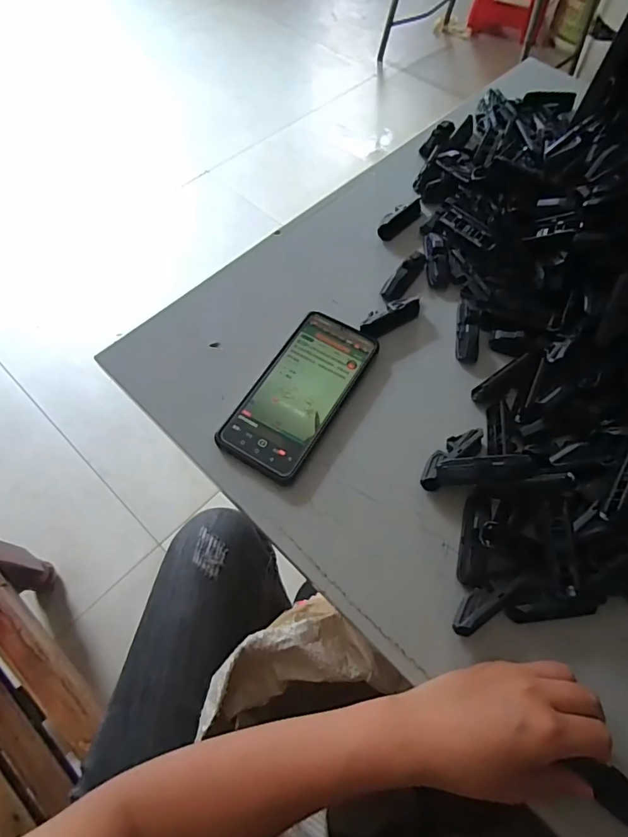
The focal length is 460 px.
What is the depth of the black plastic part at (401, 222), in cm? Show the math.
Edges: (378, 236), (420, 202)
True size across the line of sight ≈ 6.2 cm
Size in pixels = sqrt((420 - 378)^2 + (236 - 202)^2) = 54 px
Distance from the camera = focal length * true size / size in pixels = 460 * 6.2 / 54 = 52.8 cm
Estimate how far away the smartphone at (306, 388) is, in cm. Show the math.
Edges: (343, 323), (249, 466)
True size across the line of sight ≈ 15.8 cm
Size in pixels = sqrt((343 - 249)^2 + (466 - 323)^2) = 171 px
Distance from the camera = focal length * true size / size in pixels = 460 * 15.8 / 171 = 42.5 cm
